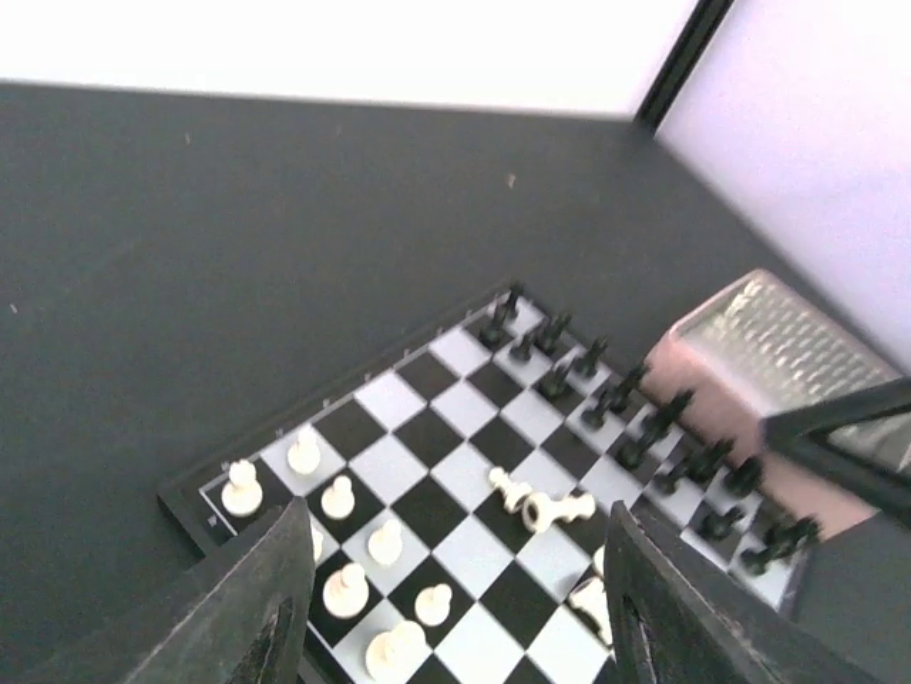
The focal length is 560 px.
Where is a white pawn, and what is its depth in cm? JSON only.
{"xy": [242, 495], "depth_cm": 25.9}
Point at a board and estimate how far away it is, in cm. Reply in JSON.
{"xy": [444, 409], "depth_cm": 33.5}
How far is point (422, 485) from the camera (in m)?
0.298
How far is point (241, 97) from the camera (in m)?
0.524
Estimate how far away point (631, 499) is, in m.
0.331
